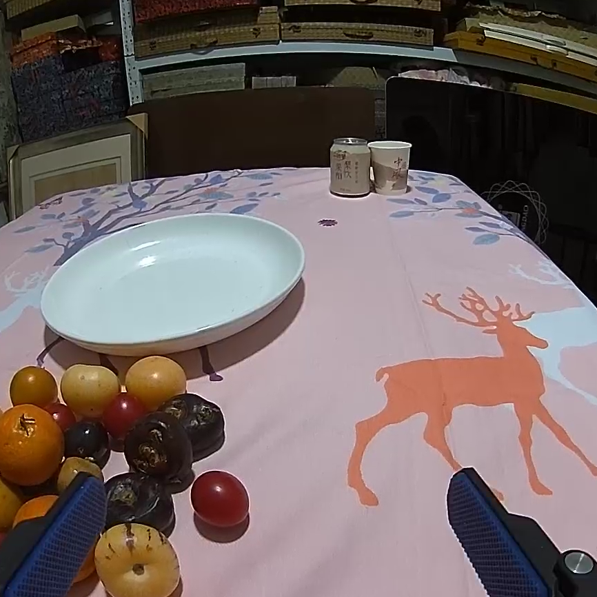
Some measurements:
Q1. Sweeping across the image from its left edge, which of the lone red tomato @ [220, 497] or the paper cup would the gripper draw level with first?
A1. the lone red tomato

Q2. If the lone red tomato @ [220, 497] were pushed sideways until it fit snugly against the paper cup, which way would it travel in the photo, right or left?
A2. right

Q3. If this were one lens of a stereo pair, which would show the smaller disparity between left and right images: the lone red tomato @ [220, 497] or the paper cup?
A3. the paper cup

